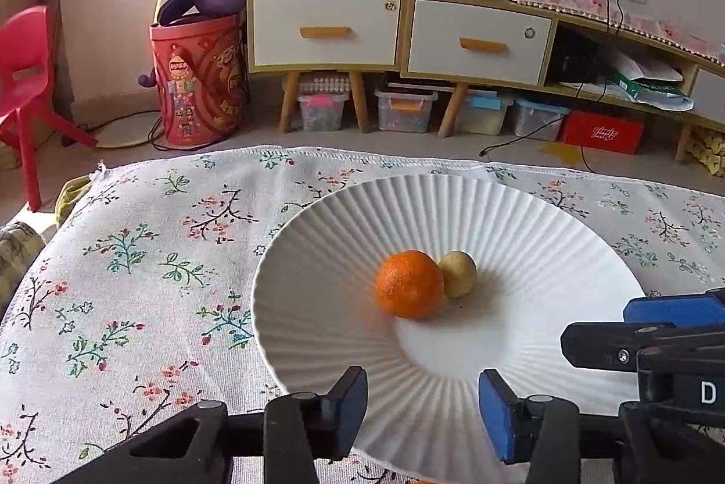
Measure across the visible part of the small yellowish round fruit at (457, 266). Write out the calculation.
Real span ≈ 2.6 cm
Endpoints: (454, 250), (463, 295)
Span in the image = √((463 - 454)² + (295 - 250)²) = 46 px
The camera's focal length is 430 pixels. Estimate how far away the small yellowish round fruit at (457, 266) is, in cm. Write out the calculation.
Distance = focal length × real span / span in the image = 430 × 2.6 / 46 = 24.3 cm
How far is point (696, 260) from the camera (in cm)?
34.1
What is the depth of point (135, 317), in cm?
21.4
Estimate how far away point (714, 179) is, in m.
1.313
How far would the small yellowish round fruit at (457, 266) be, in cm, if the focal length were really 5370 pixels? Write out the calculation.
Distance = focal length × real span / span in the image = 5370 × 2.6 / 46 = 303.5 cm
